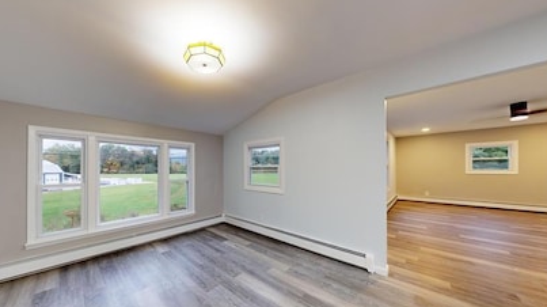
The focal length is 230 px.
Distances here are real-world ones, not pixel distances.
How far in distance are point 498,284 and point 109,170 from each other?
4.81m

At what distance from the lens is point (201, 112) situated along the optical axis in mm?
3580

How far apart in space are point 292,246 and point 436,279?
5.41 ft

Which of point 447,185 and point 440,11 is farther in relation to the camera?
point 447,185

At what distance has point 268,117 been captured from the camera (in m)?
3.98

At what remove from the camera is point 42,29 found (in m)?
1.53

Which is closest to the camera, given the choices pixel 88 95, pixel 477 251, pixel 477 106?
pixel 88 95

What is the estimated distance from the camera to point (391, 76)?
2768 millimetres

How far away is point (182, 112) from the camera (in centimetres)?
341

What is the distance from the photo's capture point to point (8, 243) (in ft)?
6.51

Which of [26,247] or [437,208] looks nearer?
[26,247]

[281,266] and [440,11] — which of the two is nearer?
[440,11]

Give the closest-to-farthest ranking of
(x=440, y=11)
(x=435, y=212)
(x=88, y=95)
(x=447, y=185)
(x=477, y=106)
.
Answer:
(x=440, y=11)
(x=88, y=95)
(x=477, y=106)
(x=435, y=212)
(x=447, y=185)

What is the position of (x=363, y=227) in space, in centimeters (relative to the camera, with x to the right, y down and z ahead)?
(95, 90, 289)

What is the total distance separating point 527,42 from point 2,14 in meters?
3.81

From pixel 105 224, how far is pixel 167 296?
1.72 meters

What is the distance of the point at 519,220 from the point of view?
224 inches

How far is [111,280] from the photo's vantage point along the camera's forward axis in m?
2.14

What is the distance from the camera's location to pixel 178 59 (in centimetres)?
219

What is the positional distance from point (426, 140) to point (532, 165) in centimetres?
214

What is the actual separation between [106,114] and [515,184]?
931cm

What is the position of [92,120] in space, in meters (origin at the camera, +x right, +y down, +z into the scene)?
(-2.56, -0.44, 2.81)

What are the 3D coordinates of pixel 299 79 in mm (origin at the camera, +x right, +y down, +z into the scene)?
(214, -884, 3042)
